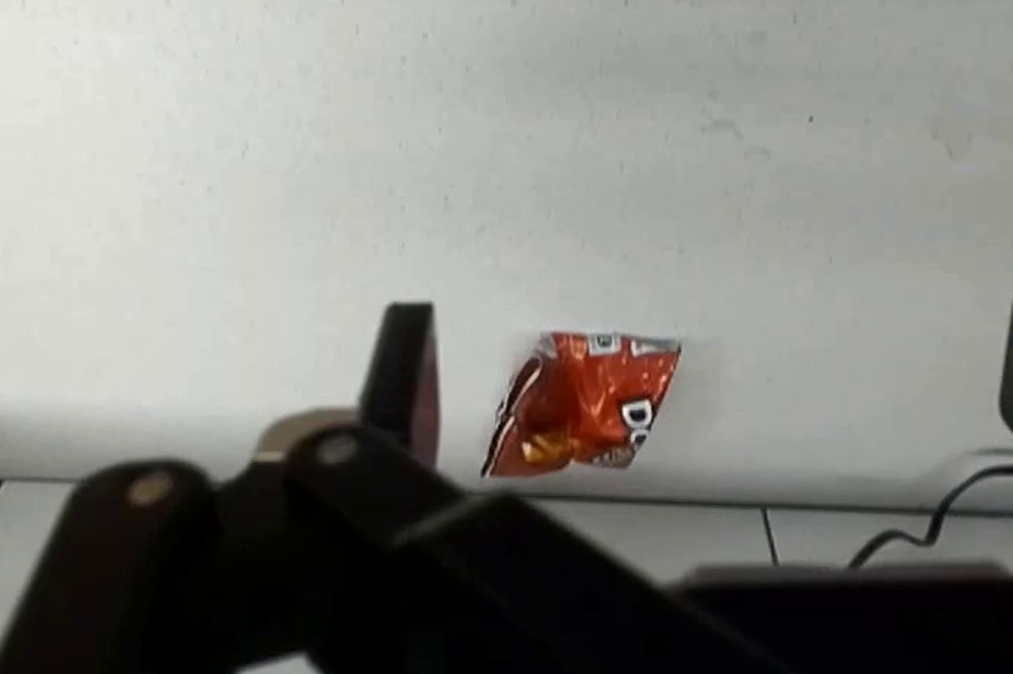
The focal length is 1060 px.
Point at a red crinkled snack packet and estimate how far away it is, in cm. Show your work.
Location: (583, 404)
Opposite edges: (501, 403), (657, 410)
Apparent size = sqrt((657 - 501)**2 + (410 - 403)**2) = 156 px
Actual size ~ 10.8 cm
Distance from the camera = focal length * actual size / apparent size = 1060 * 10.8 / 156 = 73.4 cm
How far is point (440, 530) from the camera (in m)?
0.093
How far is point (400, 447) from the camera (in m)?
0.114
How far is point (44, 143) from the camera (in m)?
0.676
